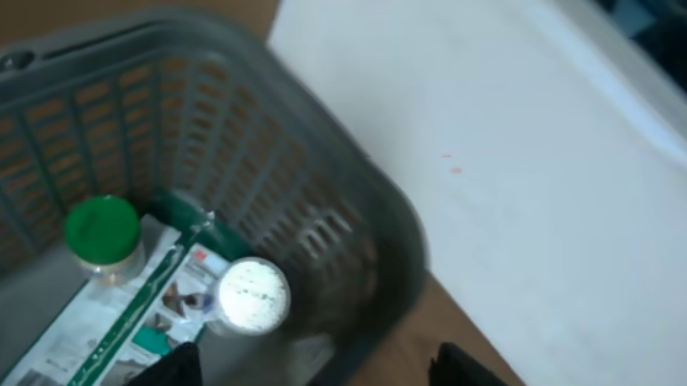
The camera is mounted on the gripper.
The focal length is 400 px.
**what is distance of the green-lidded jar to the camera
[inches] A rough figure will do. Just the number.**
15

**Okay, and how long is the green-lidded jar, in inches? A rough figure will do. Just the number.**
4

